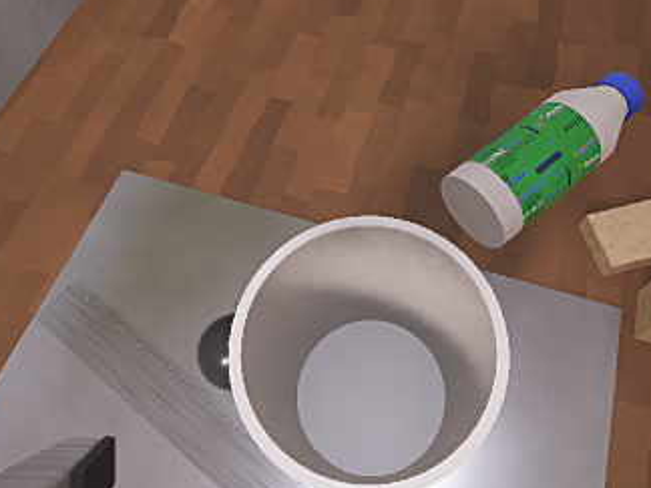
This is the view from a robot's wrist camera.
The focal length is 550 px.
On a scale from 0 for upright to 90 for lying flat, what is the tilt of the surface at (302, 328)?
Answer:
~3 degrees
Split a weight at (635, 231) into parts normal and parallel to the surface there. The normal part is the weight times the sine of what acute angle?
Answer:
~90 degrees
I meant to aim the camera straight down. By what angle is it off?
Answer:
~24 degrees
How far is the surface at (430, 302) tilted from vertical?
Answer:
~3 degrees
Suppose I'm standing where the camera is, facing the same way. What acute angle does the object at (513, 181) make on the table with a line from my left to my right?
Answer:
~37 degrees
